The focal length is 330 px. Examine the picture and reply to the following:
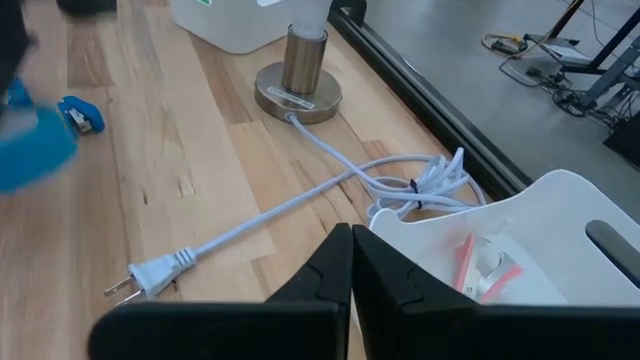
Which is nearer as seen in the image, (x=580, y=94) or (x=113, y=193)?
(x=113, y=193)

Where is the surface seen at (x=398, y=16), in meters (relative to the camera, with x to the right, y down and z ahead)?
(0.707, -1.499, 2.932)

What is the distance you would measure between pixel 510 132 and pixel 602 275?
6.916ft

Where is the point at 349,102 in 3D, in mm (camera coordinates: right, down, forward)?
(35, -96, 392)

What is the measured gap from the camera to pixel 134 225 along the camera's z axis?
0.780 feet

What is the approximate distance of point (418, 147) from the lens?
36.0 centimetres

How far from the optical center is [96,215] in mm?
237

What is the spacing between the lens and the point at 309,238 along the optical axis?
25.9 centimetres

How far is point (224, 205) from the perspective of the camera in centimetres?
26.4

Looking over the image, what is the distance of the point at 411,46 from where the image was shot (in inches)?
101.86

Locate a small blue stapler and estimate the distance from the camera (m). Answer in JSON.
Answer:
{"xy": [81, 114], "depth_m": 0.279}

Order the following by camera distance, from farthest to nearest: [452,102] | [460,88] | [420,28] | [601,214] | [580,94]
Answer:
[420,28], [580,94], [460,88], [452,102], [601,214]

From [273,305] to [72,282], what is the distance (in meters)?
0.23

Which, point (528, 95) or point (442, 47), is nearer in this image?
point (528, 95)

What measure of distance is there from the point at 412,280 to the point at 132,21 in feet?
1.62

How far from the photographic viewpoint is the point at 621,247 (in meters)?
0.23

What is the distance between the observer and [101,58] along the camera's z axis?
357mm

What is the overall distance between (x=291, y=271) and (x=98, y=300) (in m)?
0.12
